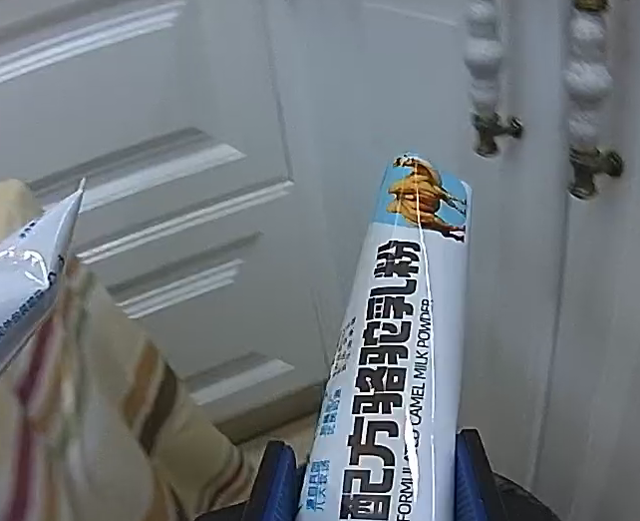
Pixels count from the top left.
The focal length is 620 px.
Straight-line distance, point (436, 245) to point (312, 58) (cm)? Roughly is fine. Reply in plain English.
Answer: Point (436, 245) and point (312, 58) sit about 53 cm from each other.
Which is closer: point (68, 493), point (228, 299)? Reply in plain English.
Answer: Between point (228, 299) and point (68, 493), the nearer to the camera turns out to be point (68, 493).
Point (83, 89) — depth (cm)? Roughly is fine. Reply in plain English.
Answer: Measured from the camera, point (83, 89) is 57 cm away.
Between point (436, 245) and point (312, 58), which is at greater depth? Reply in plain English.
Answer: Out of point (436, 245) and point (312, 58), the one further from the camera is point (312, 58).
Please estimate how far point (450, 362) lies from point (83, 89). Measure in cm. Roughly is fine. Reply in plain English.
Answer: In the real scene, point (450, 362) and point (83, 89) are separated by 56 cm, point to point.
